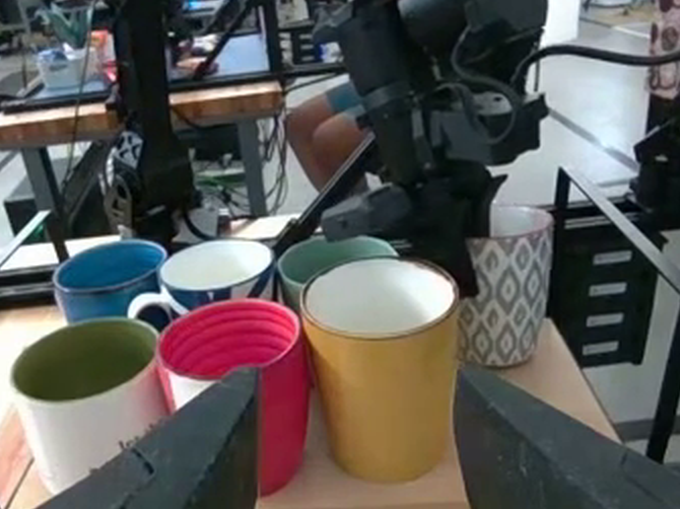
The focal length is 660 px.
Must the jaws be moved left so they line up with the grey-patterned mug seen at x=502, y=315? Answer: No.
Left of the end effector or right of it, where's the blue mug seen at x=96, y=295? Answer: Left.
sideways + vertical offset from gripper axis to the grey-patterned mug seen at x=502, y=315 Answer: 131 millimetres to the right and 129 millimetres down.
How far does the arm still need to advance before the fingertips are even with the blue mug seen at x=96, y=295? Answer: 338 millimetres.
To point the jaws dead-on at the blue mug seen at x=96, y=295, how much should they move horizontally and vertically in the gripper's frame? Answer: 160 millimetres to the left and 111 millimetres down.
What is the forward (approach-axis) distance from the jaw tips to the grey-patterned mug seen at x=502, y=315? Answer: 344 millimetres.
